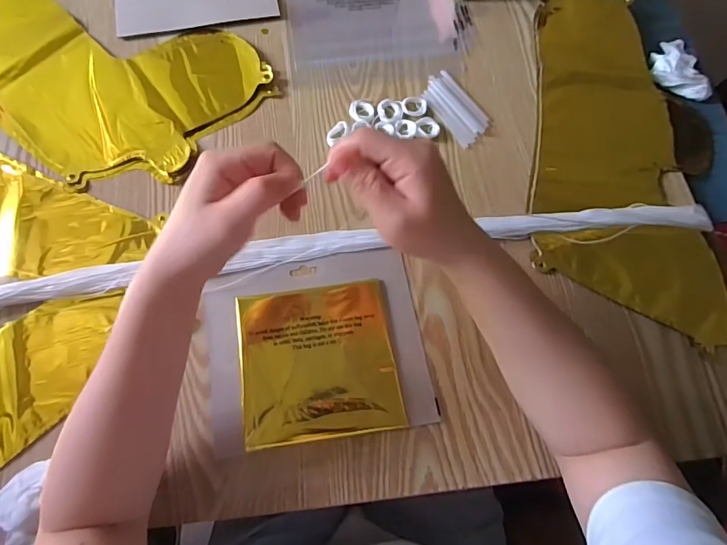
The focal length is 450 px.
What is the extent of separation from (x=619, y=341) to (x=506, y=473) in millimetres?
166

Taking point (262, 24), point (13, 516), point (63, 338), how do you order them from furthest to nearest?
1. point (262, 24)
2. point (63, 338)
3. point (13, 516)

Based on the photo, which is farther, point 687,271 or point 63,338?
point 687,271

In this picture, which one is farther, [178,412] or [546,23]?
[546,23]

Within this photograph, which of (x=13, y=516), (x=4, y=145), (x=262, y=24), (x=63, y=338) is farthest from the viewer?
(x=262, y=24)

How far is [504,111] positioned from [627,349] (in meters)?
0.273

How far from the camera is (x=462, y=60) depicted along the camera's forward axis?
0.525 metres

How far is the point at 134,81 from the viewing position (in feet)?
1.563

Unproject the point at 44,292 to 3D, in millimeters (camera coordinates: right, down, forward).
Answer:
(-296, 18, 395)

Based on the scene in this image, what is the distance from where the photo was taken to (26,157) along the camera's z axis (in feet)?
1.450

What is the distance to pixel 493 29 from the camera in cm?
54.4

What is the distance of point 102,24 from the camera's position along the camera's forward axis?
492mm

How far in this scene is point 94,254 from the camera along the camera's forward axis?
42.5cm

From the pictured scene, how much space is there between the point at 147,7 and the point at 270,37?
0.525 feet

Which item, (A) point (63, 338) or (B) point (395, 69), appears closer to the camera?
(A) point (63, 338)

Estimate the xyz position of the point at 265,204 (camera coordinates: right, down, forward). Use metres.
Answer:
(-0.057, -0.039, 0.252)

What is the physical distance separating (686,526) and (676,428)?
17.4 centimetres

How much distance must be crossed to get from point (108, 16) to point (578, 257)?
59.5 cm

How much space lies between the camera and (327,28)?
0.523m

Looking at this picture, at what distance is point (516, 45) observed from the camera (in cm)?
54.0

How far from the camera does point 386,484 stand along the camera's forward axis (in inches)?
15.85

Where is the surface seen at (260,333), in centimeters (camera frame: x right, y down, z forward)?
(-9.6, 5.5, 41.5)

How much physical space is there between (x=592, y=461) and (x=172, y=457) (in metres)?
0.334
